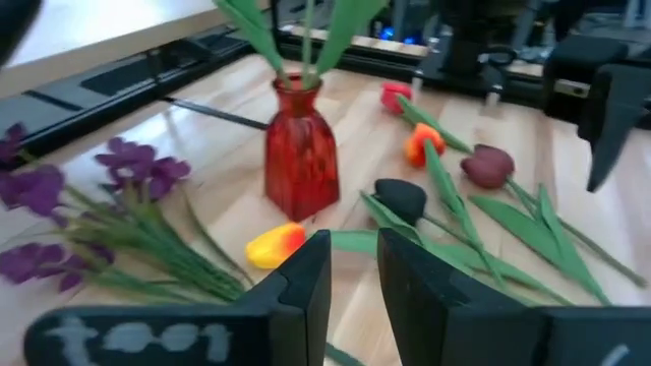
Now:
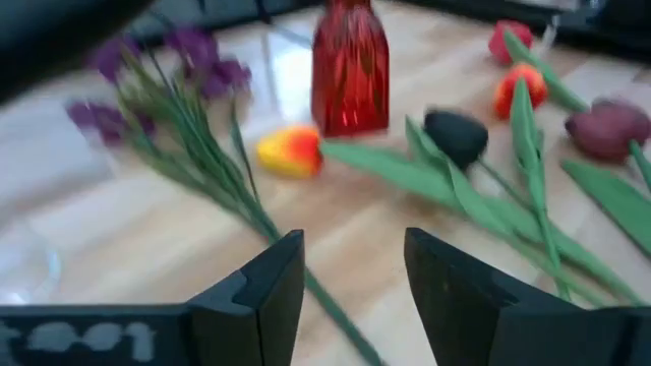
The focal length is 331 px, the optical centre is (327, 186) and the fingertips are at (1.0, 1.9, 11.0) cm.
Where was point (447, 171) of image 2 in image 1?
[413, 232]
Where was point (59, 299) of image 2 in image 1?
out of view
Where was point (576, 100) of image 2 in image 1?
[462, 144]
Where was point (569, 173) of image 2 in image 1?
[476, 205]
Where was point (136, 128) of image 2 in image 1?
[97, 264]
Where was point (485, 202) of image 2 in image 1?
[439, 246]
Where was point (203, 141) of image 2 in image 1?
[193, 261]
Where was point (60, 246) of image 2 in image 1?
out of view
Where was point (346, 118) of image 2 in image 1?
[308, 203]
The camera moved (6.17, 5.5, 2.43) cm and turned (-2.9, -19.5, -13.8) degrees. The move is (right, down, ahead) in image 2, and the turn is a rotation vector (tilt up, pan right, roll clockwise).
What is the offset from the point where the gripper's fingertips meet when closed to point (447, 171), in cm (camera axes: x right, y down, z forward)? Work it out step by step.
Same point in image 1: (413, 232)
Lens distortion: small
Corrected for the turn = (413, 232) rotated by (2.9, 19.5, 13.8) degrees = (534, 258)
Disparity in x = 534 − 447 = 87 px
Pixels from centre = 534 − 327 = 207 px
Depth = (focal length × move right − pixels from centre × move ahead) ÷ disparity = (331 × 6.17 − 207 × 2.43) ÷ 87 = (2042.27 − 503.01) ÷ 87 = 1539.26 ÷ 87 = 17.7 cm
Right of the camera = (x − centre x) × depth ÷ focal length = (447 − 327) × 17.7 ÷ 331 = 6.4 cm
Down from the camera = (y − centre y) × depth ÷ focal length = (171 − 186) × 17.7 ÷ 331 = -0.8 cm
Offset = (right, down, depth) − fingertips = (6.4, -0.8, 17.7) − (1.0, 1.9, 11.0) = (5.4, -2.7, 6.7) cm
Between the fingers? no
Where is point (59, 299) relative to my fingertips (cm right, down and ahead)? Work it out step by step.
Same point in image 1: out of view, so can't triangulate
Depth by eye ≈ 15.3 cm
Right of the camera ≈ -12.6 cm
Down from the camera ≈ 5.3 cm
Offset = (right, down, depth) − fingertips = (-12.6, 5.3, 15.3) − (1.0, 1.9, 11.0) = (-13.6, 3.4, 4.3) cm
Between the fingers? no
